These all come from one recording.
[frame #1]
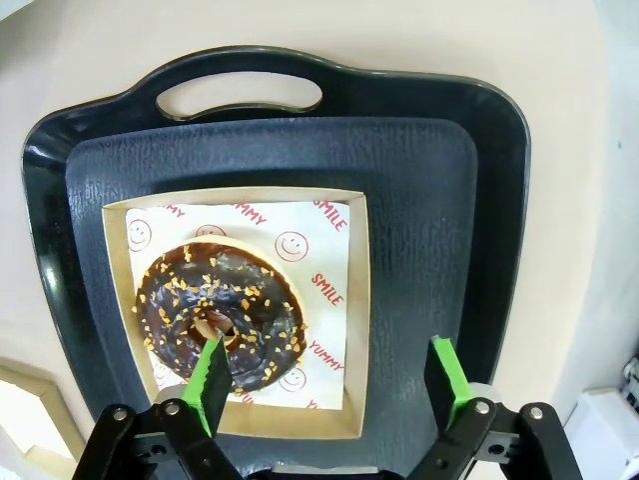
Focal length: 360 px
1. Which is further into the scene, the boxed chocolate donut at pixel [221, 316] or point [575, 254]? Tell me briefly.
My answer is point [575, 254].
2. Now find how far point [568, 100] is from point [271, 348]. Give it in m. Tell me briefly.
I get 0.220 meters.
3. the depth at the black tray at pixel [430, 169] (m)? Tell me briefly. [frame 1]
Looks like 0.182 meters.
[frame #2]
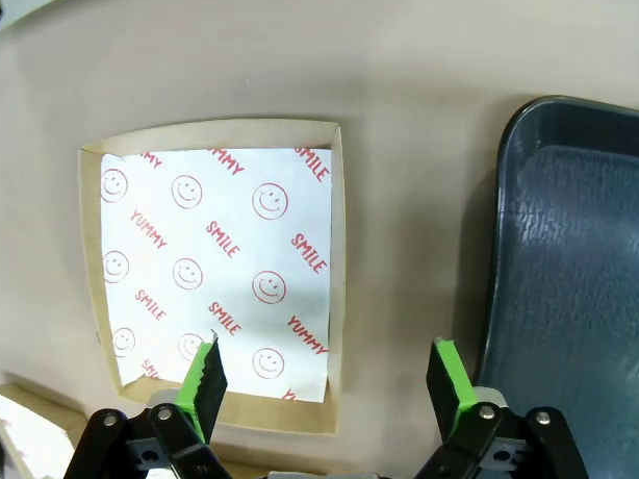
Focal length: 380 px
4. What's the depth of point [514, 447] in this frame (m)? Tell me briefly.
About 0.080 meters.
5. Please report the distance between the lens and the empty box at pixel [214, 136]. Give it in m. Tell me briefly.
Roughly 0.166 meters from the viewpoint.
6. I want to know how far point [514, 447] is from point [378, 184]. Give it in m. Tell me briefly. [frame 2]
roughly 0.125 meters
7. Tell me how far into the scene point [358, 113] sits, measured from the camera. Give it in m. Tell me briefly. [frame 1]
The depth is 0.172 meters.
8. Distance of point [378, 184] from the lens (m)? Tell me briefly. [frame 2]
I'd say 0.173 meters.
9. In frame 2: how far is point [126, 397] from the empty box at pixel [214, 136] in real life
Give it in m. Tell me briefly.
Approximately 0.154 meters.
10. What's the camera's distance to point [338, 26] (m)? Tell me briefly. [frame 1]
0.163 meters, roughly.
